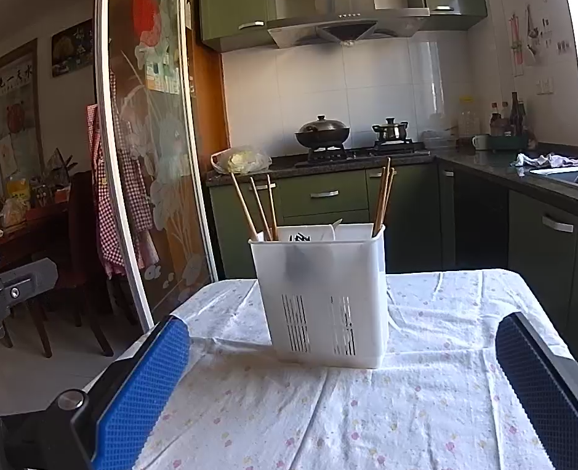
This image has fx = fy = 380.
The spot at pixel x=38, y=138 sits 9.2 feet from the camera.
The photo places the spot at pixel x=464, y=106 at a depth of 7.4 feet.
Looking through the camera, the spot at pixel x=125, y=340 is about 6.5 feet away.
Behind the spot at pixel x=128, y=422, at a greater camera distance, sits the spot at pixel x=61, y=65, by 8.2 feet.
